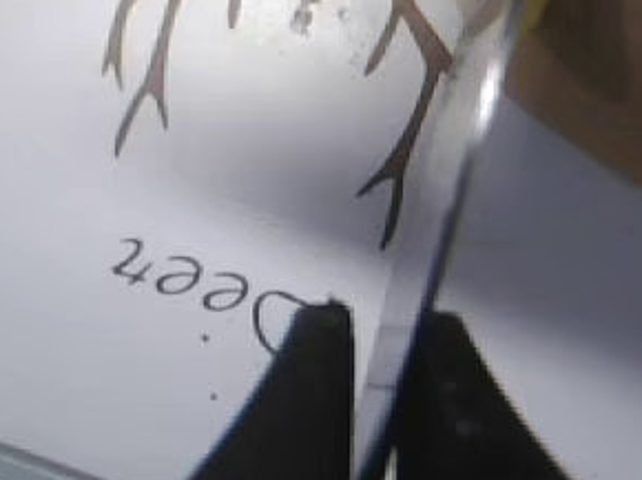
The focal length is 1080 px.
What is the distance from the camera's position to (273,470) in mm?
87

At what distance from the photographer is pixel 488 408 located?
0.315ft

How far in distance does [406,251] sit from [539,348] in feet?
0.103

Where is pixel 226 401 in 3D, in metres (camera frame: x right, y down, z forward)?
(-0.018, 0.031, 0.216)

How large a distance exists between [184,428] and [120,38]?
0.251 feet

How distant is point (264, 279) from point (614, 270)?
0.065m

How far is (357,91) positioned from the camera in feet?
0.634

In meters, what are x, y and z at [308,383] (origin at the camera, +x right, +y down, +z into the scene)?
(-0.001, 0.013, 0.100)

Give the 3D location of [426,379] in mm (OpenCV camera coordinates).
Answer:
(10, 13, 101)

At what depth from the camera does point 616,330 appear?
0.665 ft

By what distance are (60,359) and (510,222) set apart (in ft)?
0.297

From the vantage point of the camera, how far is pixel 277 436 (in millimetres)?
92

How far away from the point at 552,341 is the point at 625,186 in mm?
32

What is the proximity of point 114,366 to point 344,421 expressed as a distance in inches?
5.04

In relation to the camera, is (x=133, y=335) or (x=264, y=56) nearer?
(x=264, y=56)

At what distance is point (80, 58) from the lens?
198 mm

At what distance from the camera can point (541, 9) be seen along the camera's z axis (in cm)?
18.3

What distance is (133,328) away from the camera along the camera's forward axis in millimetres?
213

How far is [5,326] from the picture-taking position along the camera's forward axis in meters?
0.217
